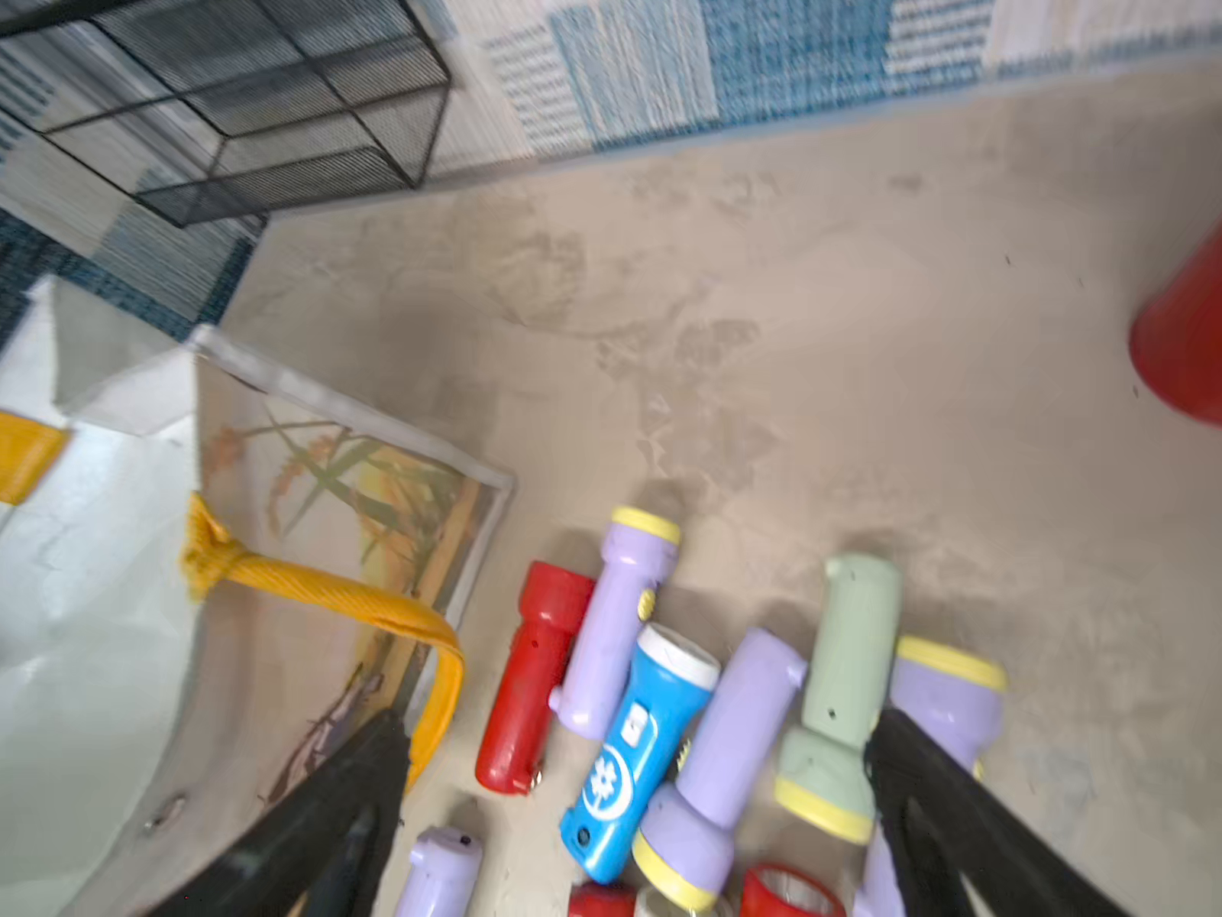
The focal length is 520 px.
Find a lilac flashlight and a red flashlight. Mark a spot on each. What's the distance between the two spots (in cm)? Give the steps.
Lilac flashlight: pixel (447, 851), depth ≈ 28.7 cm
Red flashlight: pixel (554, 594), depth ≈ 31.2 cm
Difference across the image ≈ 13.9 cm
Depth difference = 31.2 − 28.7 = 2.5 cm
Total distance = √(difference across the image² + depth difference²) = √(13.9² + 2.5²) = 14.1 cm
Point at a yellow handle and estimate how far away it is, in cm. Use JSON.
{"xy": [218, 558], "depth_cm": 17.5}
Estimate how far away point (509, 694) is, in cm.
30.2
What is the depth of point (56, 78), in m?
0.529
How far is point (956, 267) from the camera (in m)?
0.343
